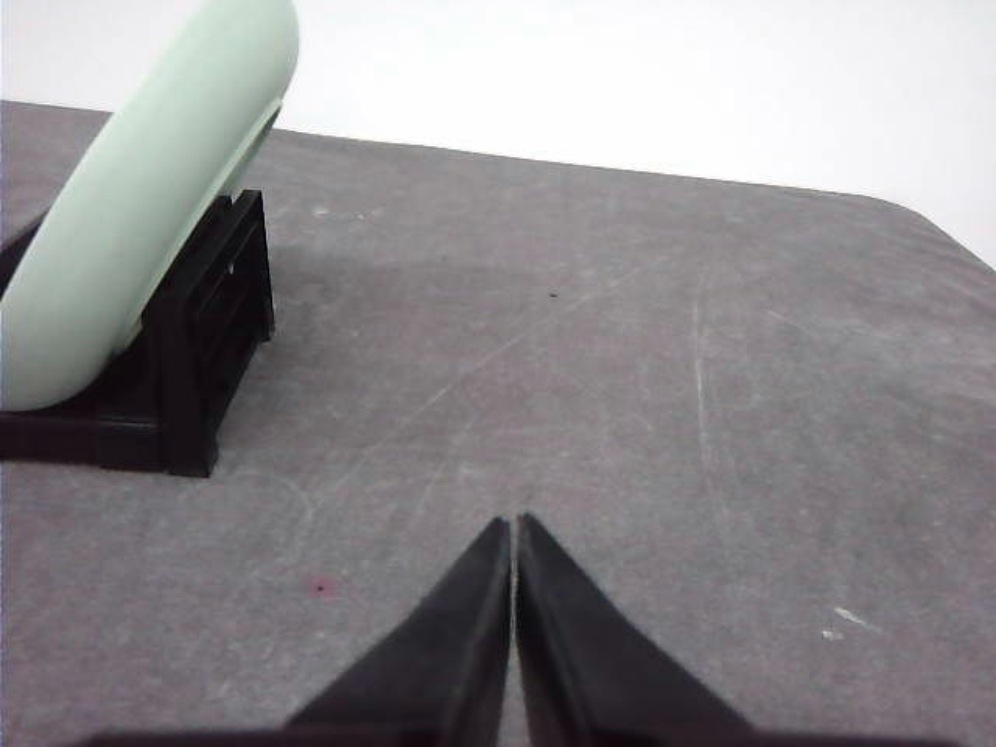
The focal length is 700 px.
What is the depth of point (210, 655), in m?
0.220
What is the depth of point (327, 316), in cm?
39.8
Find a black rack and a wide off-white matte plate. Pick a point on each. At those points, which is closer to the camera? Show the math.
Black rack: pixel (150, 413), depth ≈ 27.4 cm
Wide off-white matte plate: pixel (175, 151), depth ≈ 20.5 cm
Depths: 20.5 < 27.4
Answer: wide off-white matte plate
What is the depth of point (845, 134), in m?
0.660
